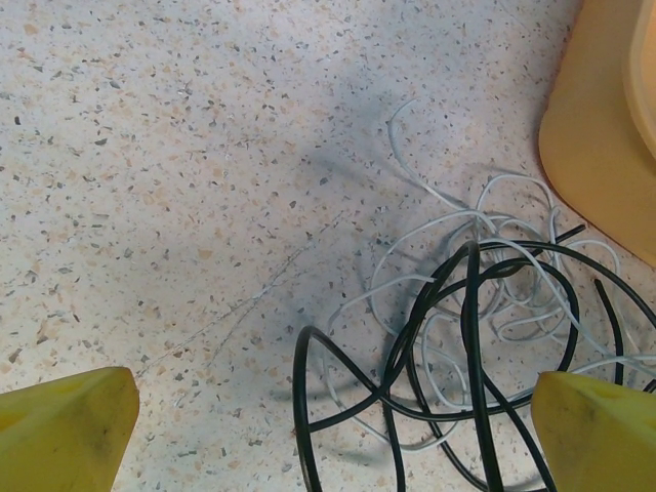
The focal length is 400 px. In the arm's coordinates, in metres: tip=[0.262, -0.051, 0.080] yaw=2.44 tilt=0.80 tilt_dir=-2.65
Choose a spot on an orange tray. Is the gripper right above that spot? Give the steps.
Orange tray: pixel (600, 133)
Going straight down, the gripper lands at: (271, 374)
Error right in the picture ≈ 0.138 m
Error up in the picture ≈ 0.106 m
Picture right, in the arm's axes = (cos(yaw), sin(yaw)) = (cos(2.44), sin(2.44)) = (-0.764, 0.645)
Picture up, in the arm's axes = (-sin(yaw), cos(yaw)) = (-0.645, -0.764)
Move = error right · picture right + error up · picture up = 0.138 · (-0.764, 0.645) + 0.106 · (-0.645, -0.764) = (-0.174, 0.008) m
Target = tip + move = (0.262, -0.051) + (-0.174, 0.008) = (0.088, -0.043) m
Length of the move = √((-0.174)² + 0.008²) = 0.174 m
Lined up (within 0.02 m)? 0.174 ≥ 0.02, so no
